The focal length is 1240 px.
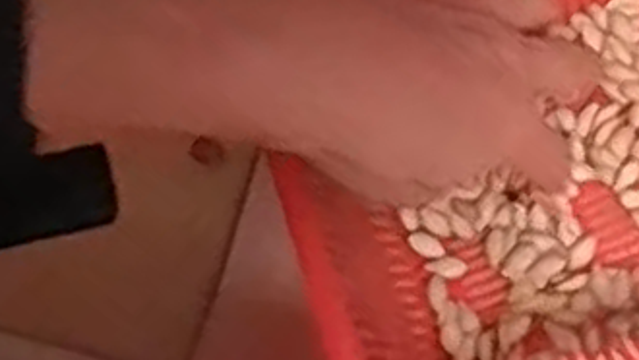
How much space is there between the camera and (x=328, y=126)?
1.070ft

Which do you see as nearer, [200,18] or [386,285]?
[200,18]

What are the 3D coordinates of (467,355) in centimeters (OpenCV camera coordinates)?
(5.2, 6.1, 43.2)

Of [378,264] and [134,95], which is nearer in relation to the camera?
[134,95]

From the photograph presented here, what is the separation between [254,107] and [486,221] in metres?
0.155

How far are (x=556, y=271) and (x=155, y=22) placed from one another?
19.7 centimetres

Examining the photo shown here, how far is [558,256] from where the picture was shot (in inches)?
17.25

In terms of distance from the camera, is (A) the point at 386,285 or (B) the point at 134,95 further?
(A) the point at 386,285

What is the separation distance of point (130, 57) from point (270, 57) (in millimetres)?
34

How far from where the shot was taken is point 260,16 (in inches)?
12.12

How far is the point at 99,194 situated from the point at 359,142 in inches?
3.00

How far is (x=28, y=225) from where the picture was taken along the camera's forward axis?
35.0 cm

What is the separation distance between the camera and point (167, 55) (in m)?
0.305

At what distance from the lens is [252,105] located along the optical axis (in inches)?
12.51

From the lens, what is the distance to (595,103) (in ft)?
1.487

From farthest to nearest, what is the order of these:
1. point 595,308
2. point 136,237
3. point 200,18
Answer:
1. point 136,237
2. point 595,308
3. point 200,18

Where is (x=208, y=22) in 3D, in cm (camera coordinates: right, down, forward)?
(-2.7, -3.8, 30.4)

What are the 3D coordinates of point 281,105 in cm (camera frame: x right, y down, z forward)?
(-0.9, -1.9, 32.0)

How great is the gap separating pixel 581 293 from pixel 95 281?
0.621 feet

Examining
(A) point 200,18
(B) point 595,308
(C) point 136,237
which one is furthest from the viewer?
(C) point 136,237

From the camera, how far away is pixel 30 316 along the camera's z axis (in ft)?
1.623

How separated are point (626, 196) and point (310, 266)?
13.5 cm

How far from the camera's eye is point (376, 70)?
325 mm
